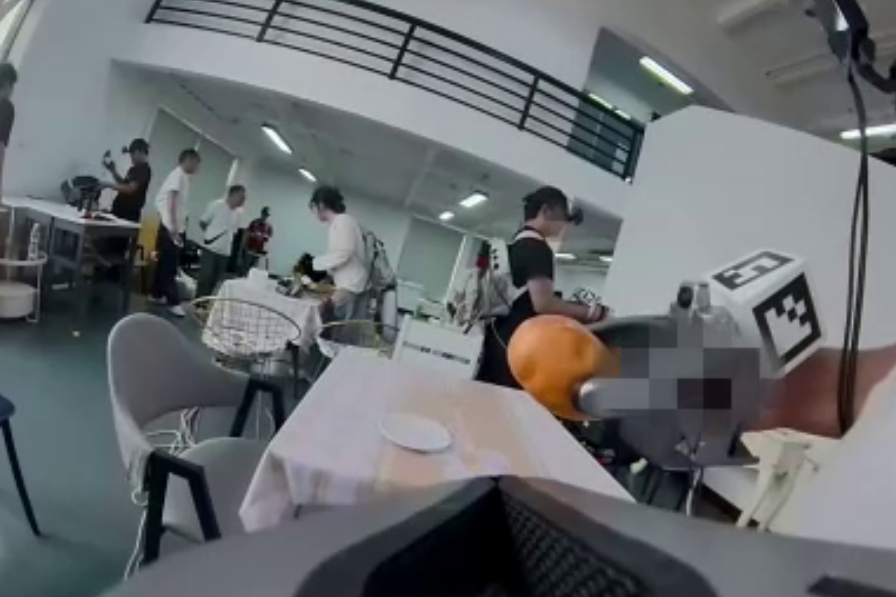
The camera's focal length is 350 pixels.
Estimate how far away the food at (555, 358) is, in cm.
23.7
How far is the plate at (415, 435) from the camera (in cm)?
72.3
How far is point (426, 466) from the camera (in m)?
0.601
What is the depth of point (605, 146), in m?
4.352
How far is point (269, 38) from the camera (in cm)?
286.0
